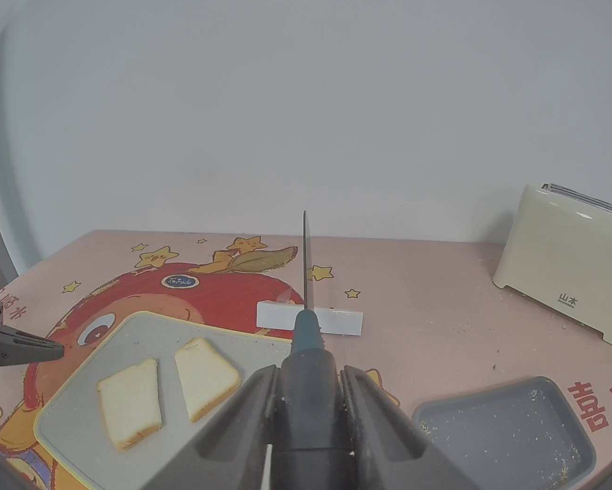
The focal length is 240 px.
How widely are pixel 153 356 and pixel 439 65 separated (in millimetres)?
580

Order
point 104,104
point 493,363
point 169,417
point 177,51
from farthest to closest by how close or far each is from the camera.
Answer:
point 104,104 > point 177,51 > point 493,363 > point 169,417

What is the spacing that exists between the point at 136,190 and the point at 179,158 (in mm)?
149

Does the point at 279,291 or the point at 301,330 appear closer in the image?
the point at 301,330

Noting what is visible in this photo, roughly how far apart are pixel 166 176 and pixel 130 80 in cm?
23.2

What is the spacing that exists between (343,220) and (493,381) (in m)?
0.353

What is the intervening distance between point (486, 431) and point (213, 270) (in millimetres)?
394

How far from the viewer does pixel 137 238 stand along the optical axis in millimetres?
493

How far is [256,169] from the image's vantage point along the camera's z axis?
442 millimetres

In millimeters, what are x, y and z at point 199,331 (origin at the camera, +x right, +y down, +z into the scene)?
(-121, 98, 254)

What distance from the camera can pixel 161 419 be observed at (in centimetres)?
15.9

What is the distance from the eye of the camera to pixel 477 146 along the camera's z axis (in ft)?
1.205

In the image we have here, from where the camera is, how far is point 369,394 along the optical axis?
0.067 metres

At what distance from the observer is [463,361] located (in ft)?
0.673

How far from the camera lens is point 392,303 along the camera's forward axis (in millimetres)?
296

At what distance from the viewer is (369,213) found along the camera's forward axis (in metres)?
0.450

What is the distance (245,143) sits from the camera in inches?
16.69

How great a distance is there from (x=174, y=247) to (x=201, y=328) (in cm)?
25.4

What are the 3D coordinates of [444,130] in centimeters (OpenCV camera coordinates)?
(24.1, -20.1, 36.7)

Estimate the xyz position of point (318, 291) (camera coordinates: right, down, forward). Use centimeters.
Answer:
(1.7, 6.3, 32.4)

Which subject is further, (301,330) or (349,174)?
(349,174)

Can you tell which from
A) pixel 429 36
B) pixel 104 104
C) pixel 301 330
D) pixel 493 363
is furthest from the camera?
pixel 104 104

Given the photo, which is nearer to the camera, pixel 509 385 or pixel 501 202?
pixel 509 385
